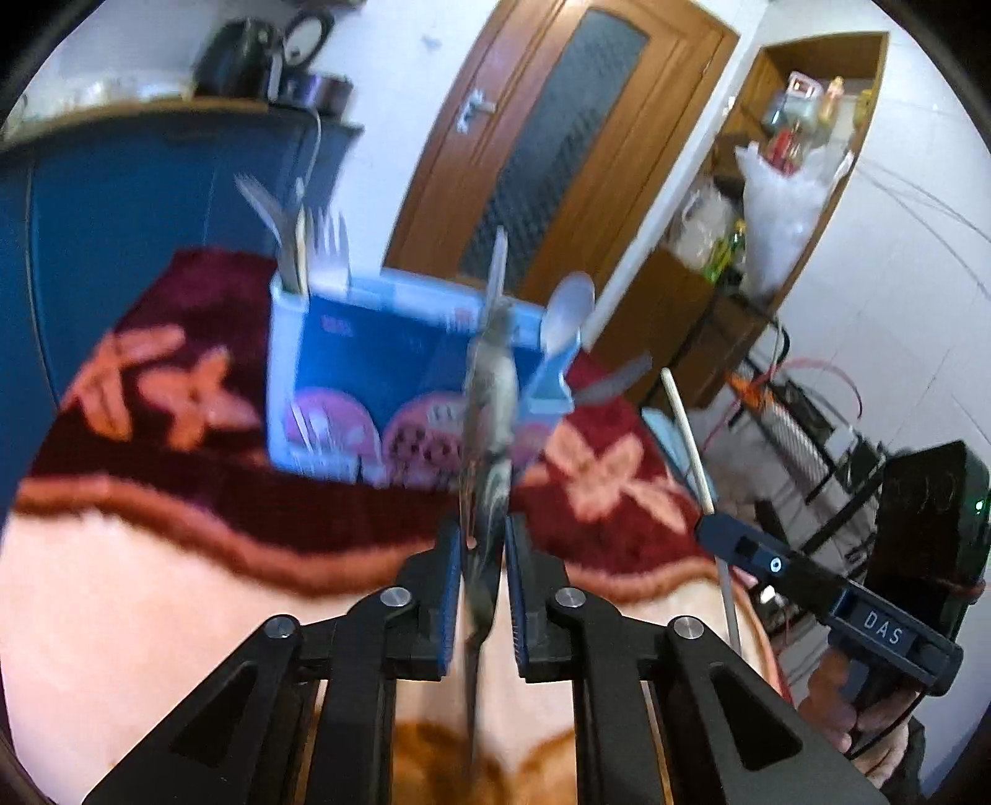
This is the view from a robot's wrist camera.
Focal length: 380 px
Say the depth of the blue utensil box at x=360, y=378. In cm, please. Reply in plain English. The distance from the camera to the blue utensil box at x=360, y=378 is 17.6 centimetres.
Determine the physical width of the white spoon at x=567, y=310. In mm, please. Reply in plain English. The white spoon at x=567, y=310 measures 29 millimetres across.
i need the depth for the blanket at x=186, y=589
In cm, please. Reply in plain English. The z-distance from the camera to the blanket at x=186, y=589 is 12.8 centimetres.
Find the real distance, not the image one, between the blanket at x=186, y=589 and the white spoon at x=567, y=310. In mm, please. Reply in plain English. The segment joining the blanket at x=186, y=589 and the white spoon at x=567, y=310 has a length of 282 millimetres.
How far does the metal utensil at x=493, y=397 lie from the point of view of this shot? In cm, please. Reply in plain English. From the lens, the metal utensil at x=493, y=397 is about 11.2 centimetres away.
